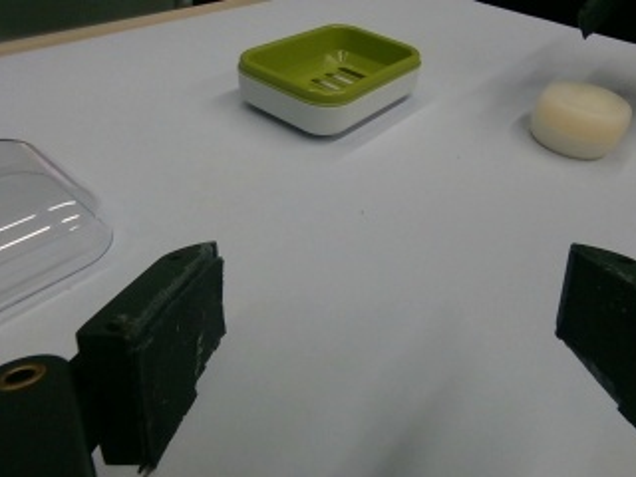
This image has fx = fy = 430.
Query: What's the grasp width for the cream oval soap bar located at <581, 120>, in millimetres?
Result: 64 millimetres.
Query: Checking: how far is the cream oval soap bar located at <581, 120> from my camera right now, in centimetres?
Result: 29.9 centimetres.
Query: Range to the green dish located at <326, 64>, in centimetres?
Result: 36.6 centimetres.
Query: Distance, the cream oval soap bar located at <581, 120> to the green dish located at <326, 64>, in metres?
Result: 0.204 metres.
